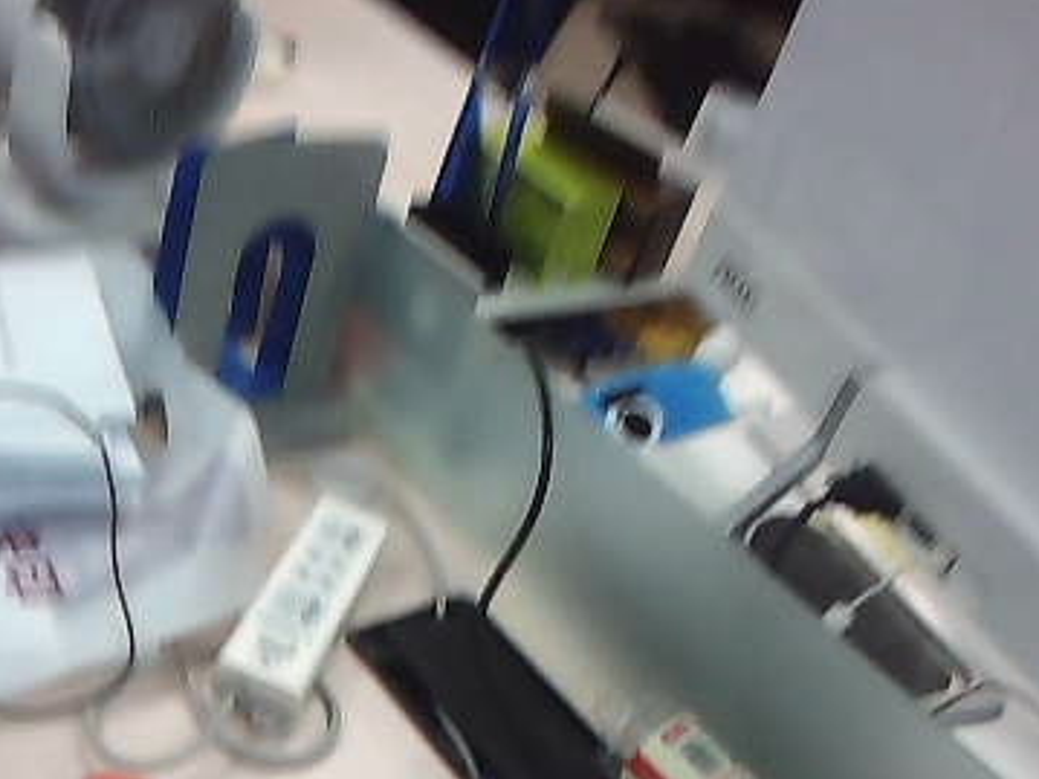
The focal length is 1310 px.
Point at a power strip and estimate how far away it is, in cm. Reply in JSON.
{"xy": [273, 658], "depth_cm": 79.9}
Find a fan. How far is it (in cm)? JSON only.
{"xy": [105, 33], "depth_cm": 100.0}
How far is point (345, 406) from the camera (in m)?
1.089
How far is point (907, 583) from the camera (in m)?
0.934
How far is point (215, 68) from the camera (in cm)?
110.9
